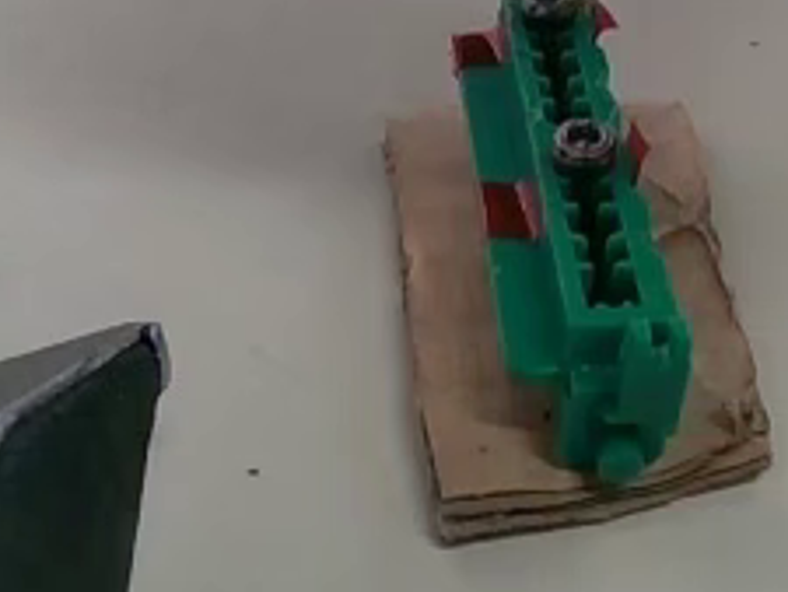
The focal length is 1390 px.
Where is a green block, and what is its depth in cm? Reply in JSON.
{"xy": [590, 320], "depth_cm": 9.8}
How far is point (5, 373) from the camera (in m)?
0.086
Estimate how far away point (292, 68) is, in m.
0.149
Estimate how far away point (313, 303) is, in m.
0.123
